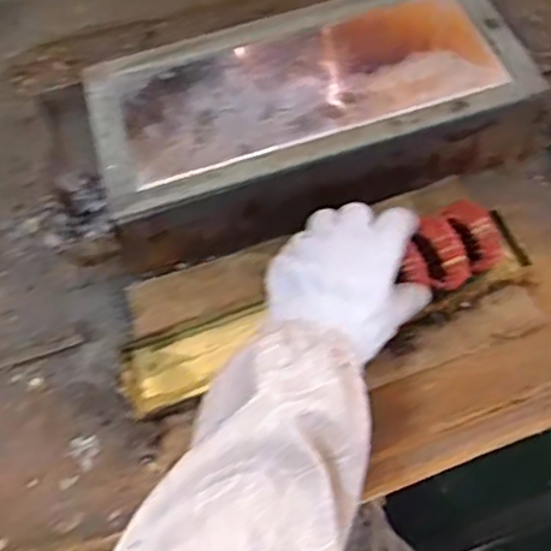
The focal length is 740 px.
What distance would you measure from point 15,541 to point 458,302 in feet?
1.09

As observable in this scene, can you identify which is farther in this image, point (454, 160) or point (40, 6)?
point (40, 6)

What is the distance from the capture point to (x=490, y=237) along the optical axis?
1.647ft

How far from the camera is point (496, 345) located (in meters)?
0.52

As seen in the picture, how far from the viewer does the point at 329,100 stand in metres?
0.55

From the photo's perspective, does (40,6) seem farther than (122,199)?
Yes

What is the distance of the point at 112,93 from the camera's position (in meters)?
0.58

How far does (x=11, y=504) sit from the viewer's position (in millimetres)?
507

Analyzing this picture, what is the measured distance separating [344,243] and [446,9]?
10.73 inches

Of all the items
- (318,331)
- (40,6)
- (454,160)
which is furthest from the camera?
(40,6)

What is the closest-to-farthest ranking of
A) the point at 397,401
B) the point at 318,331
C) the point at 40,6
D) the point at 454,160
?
the point at 318,331 → the point at 397,401 → the point at 454,160 → the point at 40,6

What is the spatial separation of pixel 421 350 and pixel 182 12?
45.9 centimetres

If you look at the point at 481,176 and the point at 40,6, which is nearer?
the point at 481,176

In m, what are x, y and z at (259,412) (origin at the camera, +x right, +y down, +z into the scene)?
(-0.007, 0.062, 0.349)

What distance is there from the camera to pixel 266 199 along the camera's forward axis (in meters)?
0.54

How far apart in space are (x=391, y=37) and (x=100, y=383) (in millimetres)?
353

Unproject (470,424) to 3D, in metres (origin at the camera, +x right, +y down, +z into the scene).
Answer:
(0.133, 0.101, 0.503)

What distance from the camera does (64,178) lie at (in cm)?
57.1

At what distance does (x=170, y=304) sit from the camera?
0.57 meters

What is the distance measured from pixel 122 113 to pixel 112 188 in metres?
0.07

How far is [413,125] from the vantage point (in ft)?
1.74

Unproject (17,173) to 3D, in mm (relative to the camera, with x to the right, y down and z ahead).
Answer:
(-227, -91, 668)

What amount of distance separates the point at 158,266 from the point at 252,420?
250 millimetres
